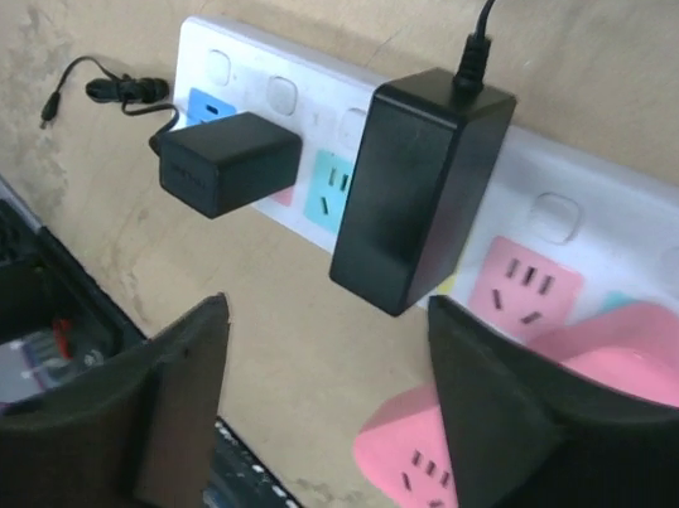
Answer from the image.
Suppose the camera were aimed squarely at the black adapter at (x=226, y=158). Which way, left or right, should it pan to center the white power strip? Right
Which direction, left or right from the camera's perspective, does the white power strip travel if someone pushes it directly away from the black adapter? Right
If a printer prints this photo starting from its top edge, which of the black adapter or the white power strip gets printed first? The black adapter
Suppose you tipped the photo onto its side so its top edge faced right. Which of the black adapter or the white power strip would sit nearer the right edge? The black adapter
